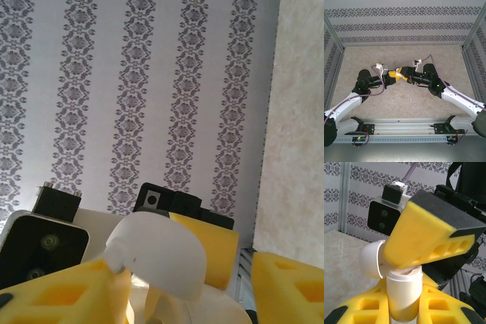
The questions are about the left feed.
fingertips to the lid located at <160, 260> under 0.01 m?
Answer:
No.
